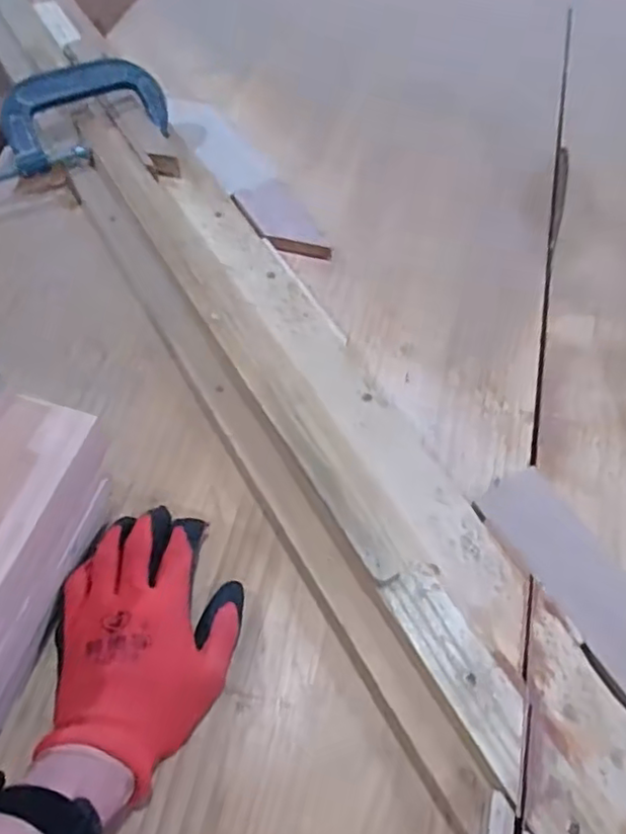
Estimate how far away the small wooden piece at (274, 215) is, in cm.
67.6
